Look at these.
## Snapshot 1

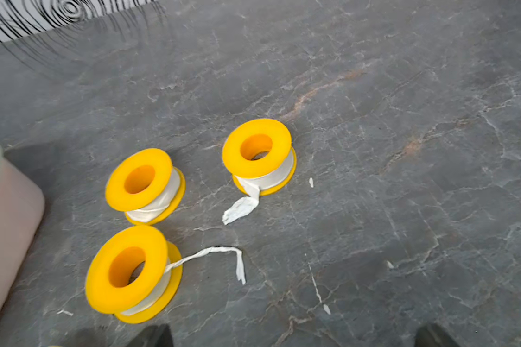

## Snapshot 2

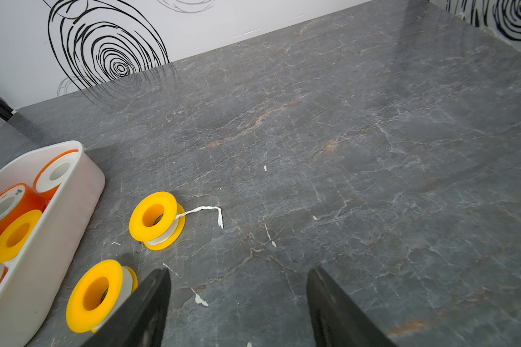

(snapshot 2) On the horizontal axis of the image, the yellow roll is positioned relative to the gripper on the left.
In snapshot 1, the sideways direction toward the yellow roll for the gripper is left.
